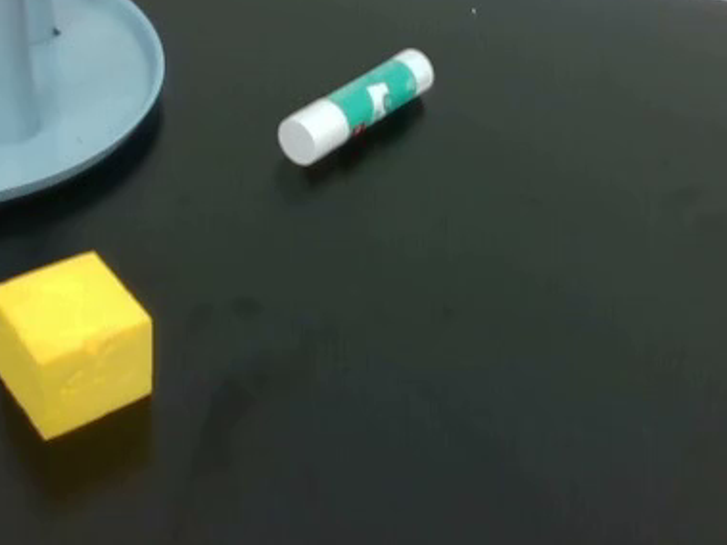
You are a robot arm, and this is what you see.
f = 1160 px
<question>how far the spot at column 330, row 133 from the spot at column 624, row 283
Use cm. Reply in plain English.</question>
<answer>Between the spot at column 330, row 133 and the spot at column 624, row 283, the distance is 12.9 centimeters.</answer>
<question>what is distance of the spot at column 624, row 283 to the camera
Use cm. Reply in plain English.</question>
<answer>Relative to the camera, the spot at column 624, row 283 sits at a depth of 43.5 centimeters.</answer>
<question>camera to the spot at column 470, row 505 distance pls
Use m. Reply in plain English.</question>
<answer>Relative to the camera, the spot at column 470, row 505 sits at a depth of 0.349 meters.</answer>
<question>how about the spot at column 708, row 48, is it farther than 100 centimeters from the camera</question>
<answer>no</answer>
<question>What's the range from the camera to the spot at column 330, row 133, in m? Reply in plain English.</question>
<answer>The distance from the camera to the spot at column 330, row 133 is 0.461 meters.</answer>
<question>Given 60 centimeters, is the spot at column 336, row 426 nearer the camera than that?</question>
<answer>yes</answer>
